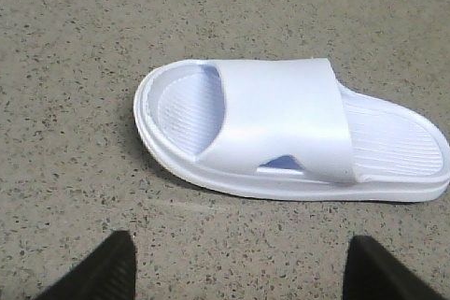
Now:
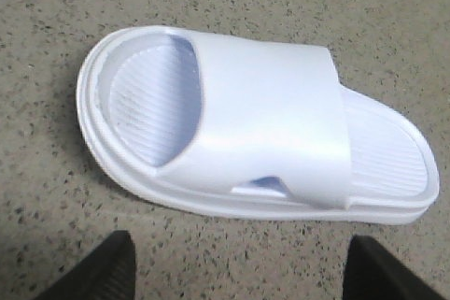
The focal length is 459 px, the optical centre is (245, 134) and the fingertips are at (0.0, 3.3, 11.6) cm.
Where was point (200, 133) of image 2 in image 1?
[224, 126]
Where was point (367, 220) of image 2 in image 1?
[389, 198]
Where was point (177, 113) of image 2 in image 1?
[209, 121]
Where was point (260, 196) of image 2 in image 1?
[281, 175]
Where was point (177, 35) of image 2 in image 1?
[206, 65]
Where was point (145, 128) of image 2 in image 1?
[185, 131]
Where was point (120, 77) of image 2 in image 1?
[165, 97]
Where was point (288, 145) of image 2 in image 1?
[296, 130]
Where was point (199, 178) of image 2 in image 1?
[228, 160]
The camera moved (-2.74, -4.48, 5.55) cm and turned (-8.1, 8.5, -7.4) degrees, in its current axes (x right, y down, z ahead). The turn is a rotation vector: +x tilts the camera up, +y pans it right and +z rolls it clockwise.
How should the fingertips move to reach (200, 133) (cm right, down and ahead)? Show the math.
Match in image 1: (224, 126)
Lens distortion: small
With the camera's turn undone = (224, 126) rotated by (8.1, -8.5, 7.4) degrees = (160, 53)
Disparity in y = 53 - 133 = -80 px
Pixels from centre = 53 - 134 = -81 px
Depth = (focal length * move down - pixels from centre * move ahead) / disparity = (459 * (-4.48) - (-81) * 5.55) / (-80) = (-2056.32 - (-449.55)) / (-80) = -1606.77 / (-80) = 20.1 cm
Right of the camera = (x - centre x) * depth / focal length = (200 - 245) * 20.1 / 459 = -2.0 cm
Down from the camera = (y - centre y) * depth / focal length = (133 - 134) * 20.1 / 459 = 0.0 cm
From the fingertips = (right, down, depth) - fingertips = (-2.0, 0.0, 20.1) - (0.0, 3.3, 11.6) = (-2.0, -3.3, 8.5) cm
Would the fingertips close on that exact spot? no
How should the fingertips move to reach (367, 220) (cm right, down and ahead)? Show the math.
Match in image 1: (389, 198)
Lens distortion: small
With the camera's turn undone = (389, 198) rotated by (8.1, -8.5, 7.4) degrees = (311, 145)
Disparity in y = 145 - 220 = -75 px
Pixels from centre = 145 - 134 = 11 px
Depth = (focal length * move down - pixels from centre * move ahead) / disparity = (459 * (-4.48) - 11 * 5.55) / (-75) = (-2056.32 - 61.05) / (-75) = -2117.37 / (-75) = 28.2 cm
Right of the camera = (x - centre x) * depth / focal length = (367 - 245) * 28.2 / 459 = 7.5 cm
Down from the camera = (y - centre y) * depth / focal length = (220 - 134) * 28.2 / 459 = 5.3 cm
From the fingertips = (right, down, depth) - fingertips = (7.5, 5.3, 28.2) - (0.0, 3.3, 11.6) = (7.5, 2.0, 16.6) cm
Would the fingertips close on that exact spot? no
